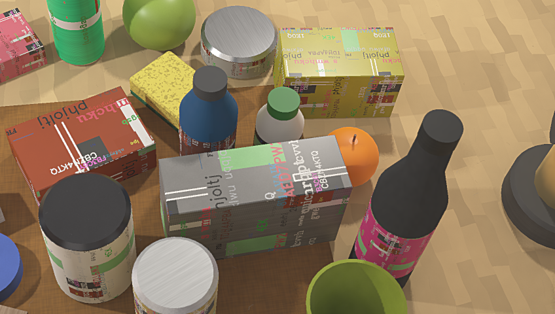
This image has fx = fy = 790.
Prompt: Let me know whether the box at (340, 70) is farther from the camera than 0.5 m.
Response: Yes

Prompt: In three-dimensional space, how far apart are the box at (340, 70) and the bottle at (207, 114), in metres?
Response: The distance is about 0.171 m.

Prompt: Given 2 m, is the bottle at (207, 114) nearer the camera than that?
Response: Yes

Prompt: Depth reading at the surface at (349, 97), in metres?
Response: It's about 0.829 m away.

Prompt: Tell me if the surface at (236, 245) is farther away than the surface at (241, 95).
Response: No

